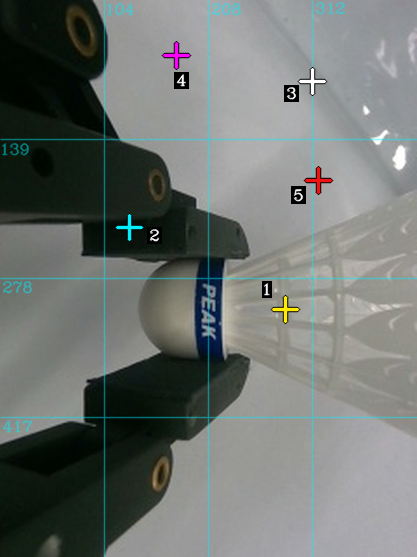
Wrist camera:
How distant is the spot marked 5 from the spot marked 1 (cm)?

~11.9 centimeters

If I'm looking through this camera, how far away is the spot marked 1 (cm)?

8.0 centimeters from the camera.

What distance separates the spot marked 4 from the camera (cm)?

16.2 centimeters or so.

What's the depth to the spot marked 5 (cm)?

Depth: 18.0 centimeters.

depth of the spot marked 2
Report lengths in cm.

7.7 centimeters, roughly.

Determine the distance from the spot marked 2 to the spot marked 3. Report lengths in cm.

Roughly 15.1 centimeters.

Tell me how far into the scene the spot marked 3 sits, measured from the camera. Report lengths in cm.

Looks like 18.3 centimeters.

